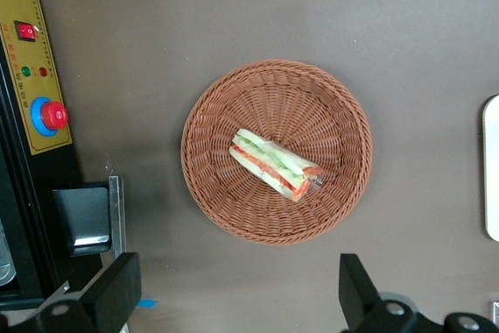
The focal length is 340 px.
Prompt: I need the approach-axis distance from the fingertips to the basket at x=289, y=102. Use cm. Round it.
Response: 39

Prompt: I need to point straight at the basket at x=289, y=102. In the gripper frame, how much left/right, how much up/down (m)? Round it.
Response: right by 0.05; up by 0.06

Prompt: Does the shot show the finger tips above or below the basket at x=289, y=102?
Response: below

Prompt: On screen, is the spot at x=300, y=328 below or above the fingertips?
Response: below

